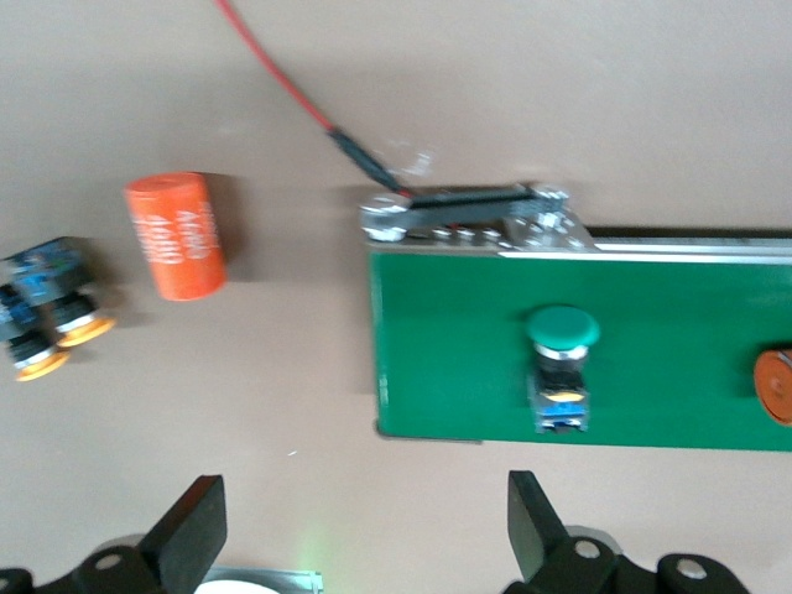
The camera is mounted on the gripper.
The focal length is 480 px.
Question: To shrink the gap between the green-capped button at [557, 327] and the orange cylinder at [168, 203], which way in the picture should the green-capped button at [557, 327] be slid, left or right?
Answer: Left.

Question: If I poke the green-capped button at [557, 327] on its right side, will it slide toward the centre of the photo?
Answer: Yes.

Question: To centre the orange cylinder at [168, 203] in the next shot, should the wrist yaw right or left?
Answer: Left.

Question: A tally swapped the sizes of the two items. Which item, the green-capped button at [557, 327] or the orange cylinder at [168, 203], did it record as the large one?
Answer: The green-capped button.

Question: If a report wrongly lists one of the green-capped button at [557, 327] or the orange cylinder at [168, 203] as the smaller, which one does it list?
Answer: The orange cylinder.

